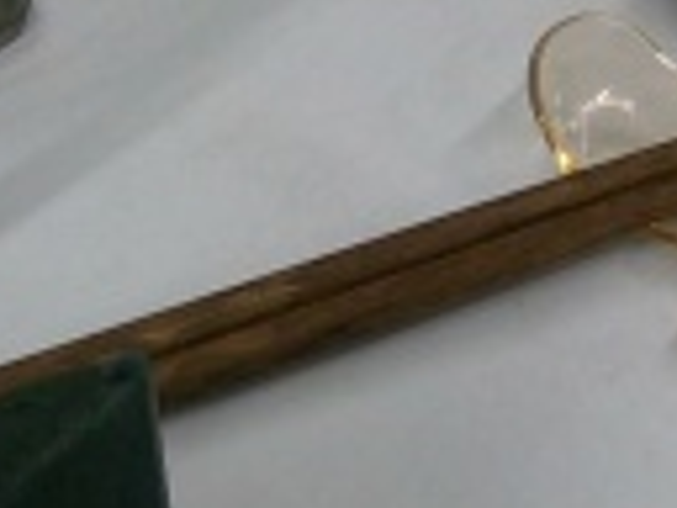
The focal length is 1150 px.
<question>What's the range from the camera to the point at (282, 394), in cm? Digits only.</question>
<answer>15.9</answer>
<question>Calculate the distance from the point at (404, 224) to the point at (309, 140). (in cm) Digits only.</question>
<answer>2.4</answer>
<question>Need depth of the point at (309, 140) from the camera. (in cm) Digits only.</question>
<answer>19.1</answer>
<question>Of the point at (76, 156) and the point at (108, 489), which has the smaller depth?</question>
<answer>point at (108, 489)</answer>
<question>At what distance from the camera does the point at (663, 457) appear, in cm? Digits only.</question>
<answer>14.8</answer>
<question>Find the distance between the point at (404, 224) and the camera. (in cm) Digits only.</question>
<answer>17.8</answer>
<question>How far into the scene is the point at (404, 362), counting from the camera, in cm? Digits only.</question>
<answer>16.1</answer>
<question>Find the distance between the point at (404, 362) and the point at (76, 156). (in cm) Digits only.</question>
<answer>6.4</answer>
